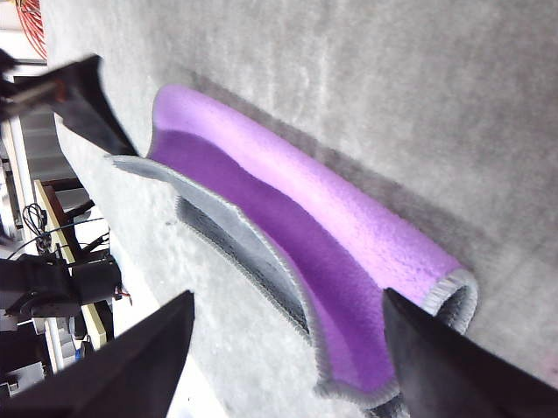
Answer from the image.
Operator: Give me the difference in range between point (x=123, y=99) and point (x=282, y=15), the first being farther. Use inches.
Robot: Close to 9 in.
Operator: Could you figure out which of point (x=352, y=180) and point (x=256, y=275) is farther away?
Robot: Point (x=256, y=275) is farther.
Operator: Say the depth of the cloth at (x=288, y=219). Use inches. Write none for anything that's not in the picture.
Robot: Looks like 8 in.
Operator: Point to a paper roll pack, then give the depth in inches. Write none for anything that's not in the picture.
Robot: none
